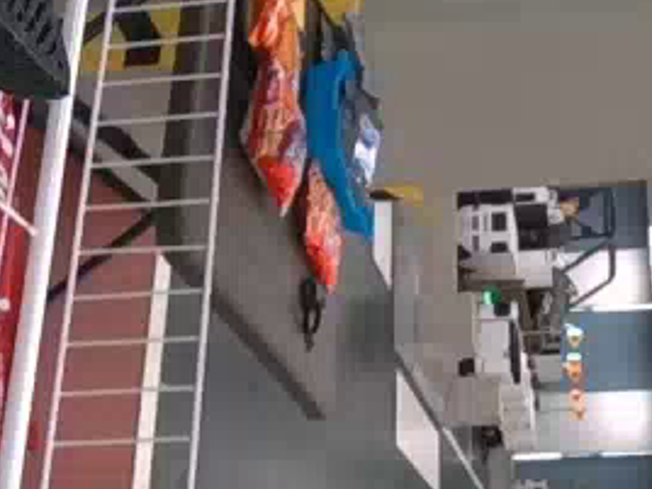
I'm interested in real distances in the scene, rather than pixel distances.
### need distance the point at (422, 47) to the point at (463, 139)
Round it.
About 1 foot

### need distance the point at (317, 130) to the point at (246, 83)
Round it.
About 1 foot

### need distance the point at (580, 66) to the point at (619, 139)
Round it.
About 1 foot

### What's the distance to the point at (246, 83) from the camera position? Round it.
About 5 feet

### Give me the range from the camera to the point at (463, 139). Round it.
About 8 feet

### Is the point at (509, 74) nearer the camera than the point at (317, 130) is? Return a boolean.
False

### Need depth of the point at (422, 47) from the camera. Round it.
About 7 feet

